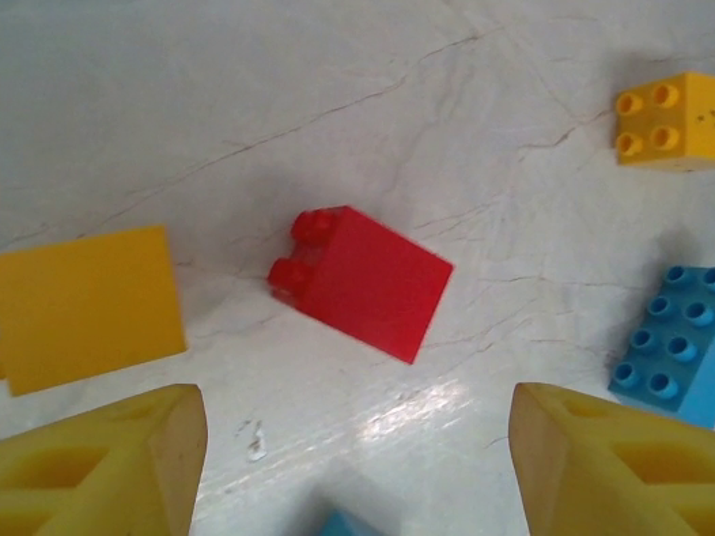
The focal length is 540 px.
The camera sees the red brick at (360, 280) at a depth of 15 cm.
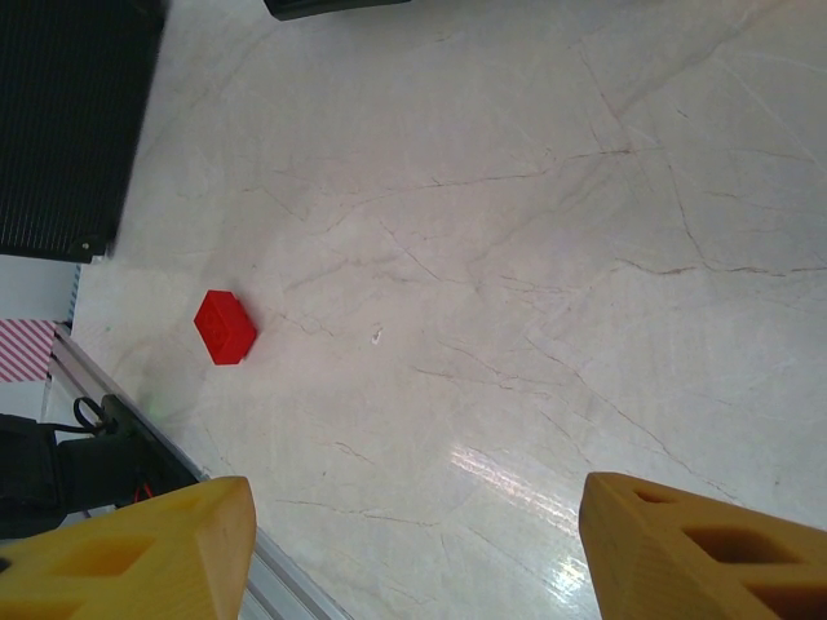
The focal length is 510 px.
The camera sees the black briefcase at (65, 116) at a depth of 48 cm.
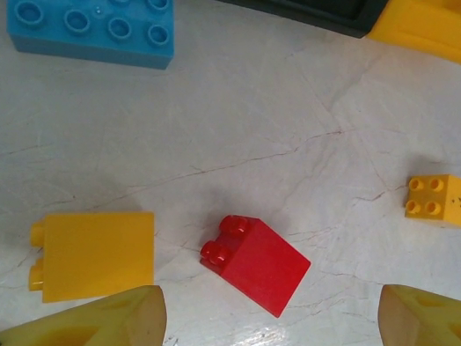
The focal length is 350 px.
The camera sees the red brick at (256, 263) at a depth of 16 cm.
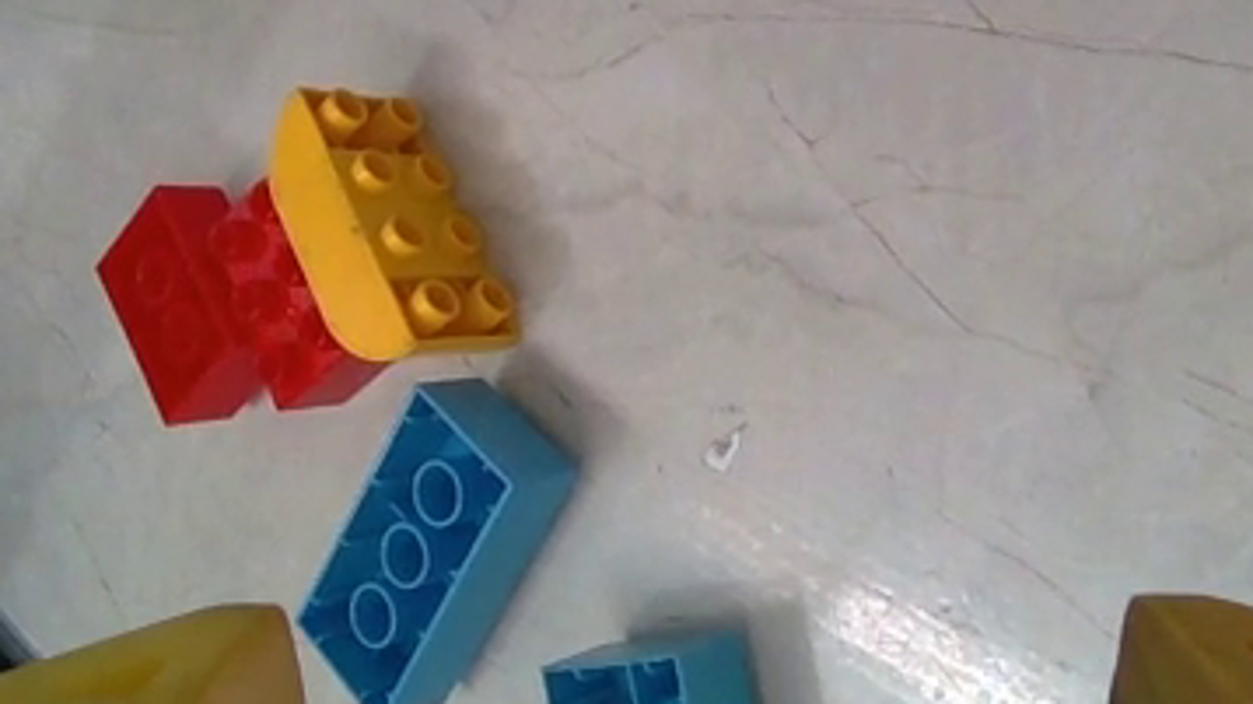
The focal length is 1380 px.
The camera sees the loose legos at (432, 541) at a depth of 27 cm.
